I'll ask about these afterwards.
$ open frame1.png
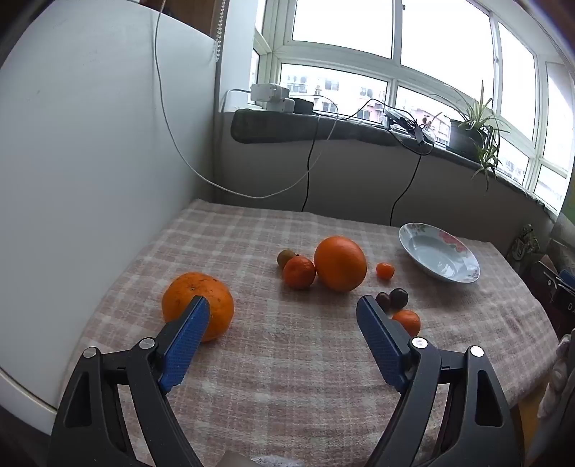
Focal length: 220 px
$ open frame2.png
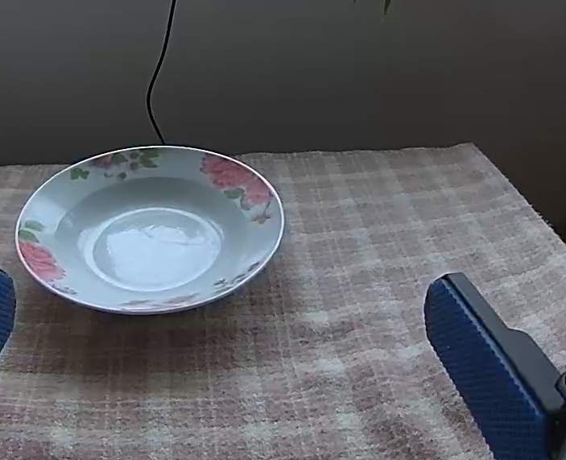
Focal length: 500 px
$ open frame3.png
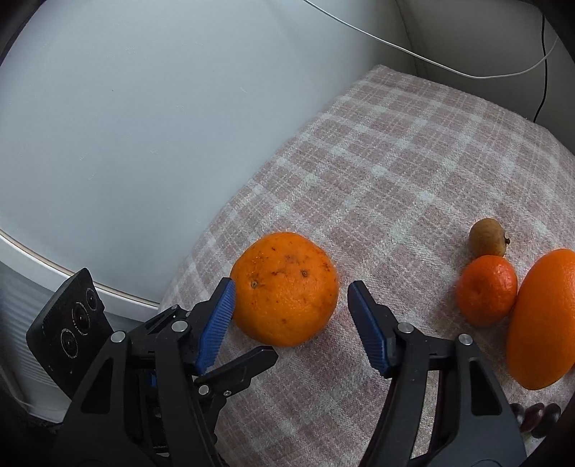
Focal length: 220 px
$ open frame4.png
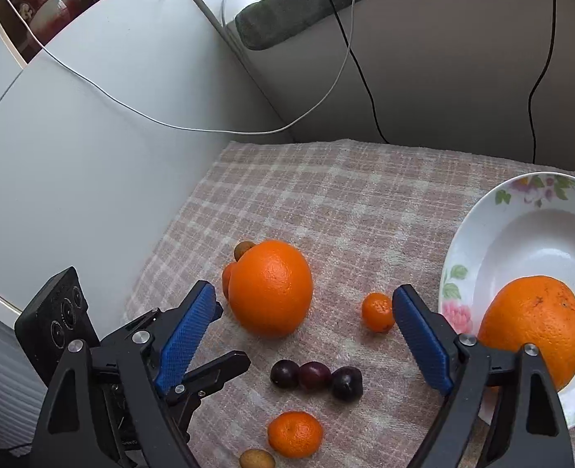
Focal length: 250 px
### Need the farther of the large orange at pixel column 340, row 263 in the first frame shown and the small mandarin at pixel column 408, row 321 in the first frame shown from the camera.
the large orange

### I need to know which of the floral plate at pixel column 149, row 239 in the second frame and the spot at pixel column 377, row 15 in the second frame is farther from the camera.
the spot at pixel column 377, row 15 in the second frame

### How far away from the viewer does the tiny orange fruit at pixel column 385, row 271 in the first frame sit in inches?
11.6 in

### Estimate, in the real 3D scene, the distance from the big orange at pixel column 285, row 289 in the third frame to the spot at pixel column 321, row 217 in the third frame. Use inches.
3.4 in

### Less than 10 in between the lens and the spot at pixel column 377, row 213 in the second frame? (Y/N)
N

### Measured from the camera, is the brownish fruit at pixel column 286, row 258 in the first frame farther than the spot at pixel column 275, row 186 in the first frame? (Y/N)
N

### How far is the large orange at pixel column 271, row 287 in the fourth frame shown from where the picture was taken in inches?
6.6 in

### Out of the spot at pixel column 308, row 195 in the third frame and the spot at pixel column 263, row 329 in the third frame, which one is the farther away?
the spot at pixel column 308, row 195 in the third frame

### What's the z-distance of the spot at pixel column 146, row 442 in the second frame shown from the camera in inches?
8.7 in

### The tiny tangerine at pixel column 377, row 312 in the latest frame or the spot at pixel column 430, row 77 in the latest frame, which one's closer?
the tiny tangerine at pixel column 377, row 312 in the latest frame

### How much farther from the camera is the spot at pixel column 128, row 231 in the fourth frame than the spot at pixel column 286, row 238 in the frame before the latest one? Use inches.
9.1 in

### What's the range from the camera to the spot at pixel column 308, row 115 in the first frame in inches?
18.4 in

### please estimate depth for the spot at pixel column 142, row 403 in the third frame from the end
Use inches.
9.5 in

